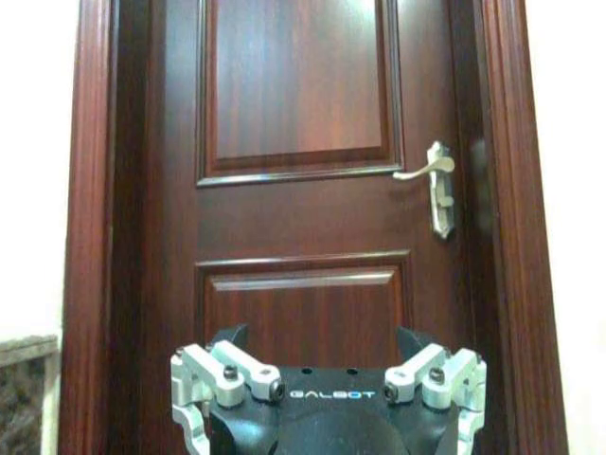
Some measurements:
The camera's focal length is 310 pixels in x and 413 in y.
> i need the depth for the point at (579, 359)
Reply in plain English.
I'd say 0.50 m.
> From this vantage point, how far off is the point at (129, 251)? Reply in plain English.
Close to 0.62 m.
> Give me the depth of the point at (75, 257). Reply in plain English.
0.56 m, roughly.
